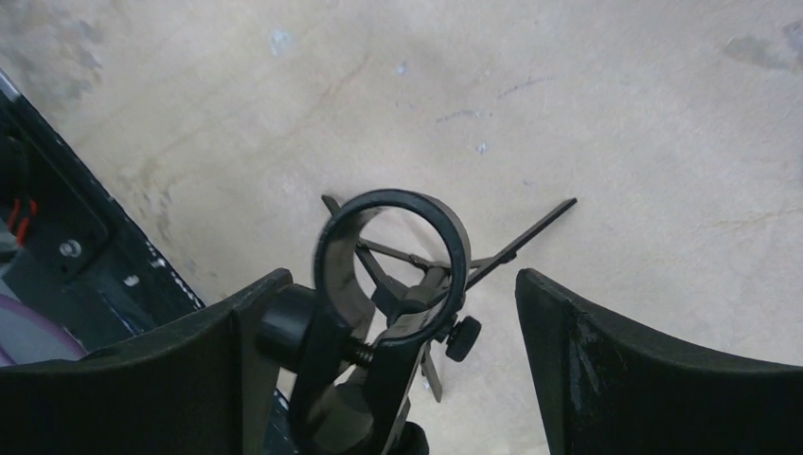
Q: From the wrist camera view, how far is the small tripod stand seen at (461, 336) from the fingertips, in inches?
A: 2.3
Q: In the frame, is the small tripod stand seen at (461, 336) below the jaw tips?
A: yes
